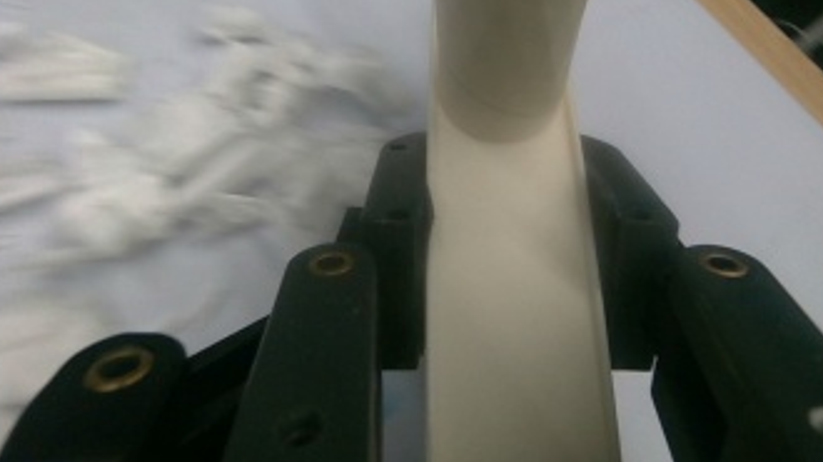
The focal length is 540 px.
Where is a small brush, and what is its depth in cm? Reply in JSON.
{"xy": [517, 116], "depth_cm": 9.8}
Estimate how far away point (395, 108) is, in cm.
18.7
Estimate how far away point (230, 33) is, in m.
0.18
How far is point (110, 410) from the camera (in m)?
0.05
